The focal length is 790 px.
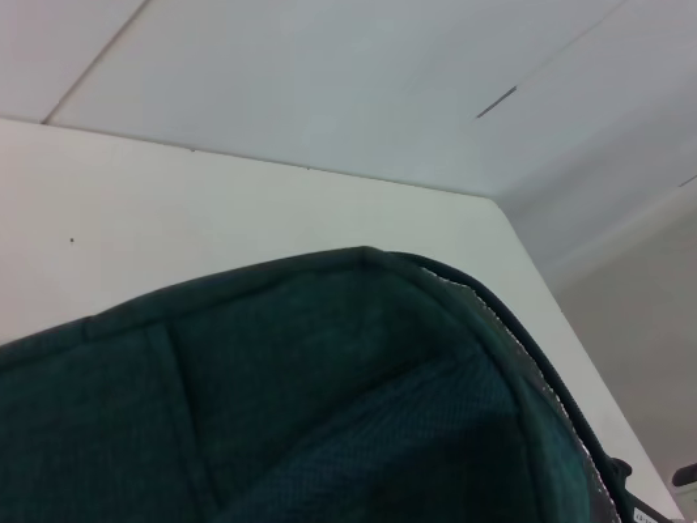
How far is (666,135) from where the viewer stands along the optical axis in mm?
979

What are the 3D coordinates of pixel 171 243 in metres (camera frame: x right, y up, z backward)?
(-0.106, 0.011, -0.479)

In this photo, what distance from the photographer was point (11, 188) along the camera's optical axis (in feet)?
1.345

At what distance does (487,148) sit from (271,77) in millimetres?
326

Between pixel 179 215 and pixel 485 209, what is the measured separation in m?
0.486

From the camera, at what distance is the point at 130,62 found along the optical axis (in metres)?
0.440

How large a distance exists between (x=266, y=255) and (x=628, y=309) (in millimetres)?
1147

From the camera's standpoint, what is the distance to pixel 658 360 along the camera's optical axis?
1.509 metres

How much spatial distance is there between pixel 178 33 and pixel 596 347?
4.252ft

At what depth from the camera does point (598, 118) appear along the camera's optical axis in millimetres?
828

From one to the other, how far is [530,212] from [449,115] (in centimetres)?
39.8

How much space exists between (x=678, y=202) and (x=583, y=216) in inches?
10.29

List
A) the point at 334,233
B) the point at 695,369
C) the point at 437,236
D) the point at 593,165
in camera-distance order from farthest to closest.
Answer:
the point at 695,369 > the point at 593,165 > the point at 437,236 > the point at 334,233

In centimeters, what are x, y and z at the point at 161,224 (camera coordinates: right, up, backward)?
(-11.3, 2.3, -48.1)

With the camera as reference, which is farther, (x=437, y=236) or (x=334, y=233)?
(x=437, y=236)

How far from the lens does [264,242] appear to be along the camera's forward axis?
551 mm

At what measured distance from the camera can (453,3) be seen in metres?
0.520

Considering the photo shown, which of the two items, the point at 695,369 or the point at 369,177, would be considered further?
the point at 695,369

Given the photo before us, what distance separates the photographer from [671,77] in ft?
2.659

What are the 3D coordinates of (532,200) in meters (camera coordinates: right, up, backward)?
(0.231, 0.077, -1.002)

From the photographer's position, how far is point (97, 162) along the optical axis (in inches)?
18.47

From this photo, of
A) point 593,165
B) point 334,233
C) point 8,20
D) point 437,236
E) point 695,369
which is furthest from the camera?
point 695,369

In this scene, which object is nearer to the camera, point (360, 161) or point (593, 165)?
point (360, 161)
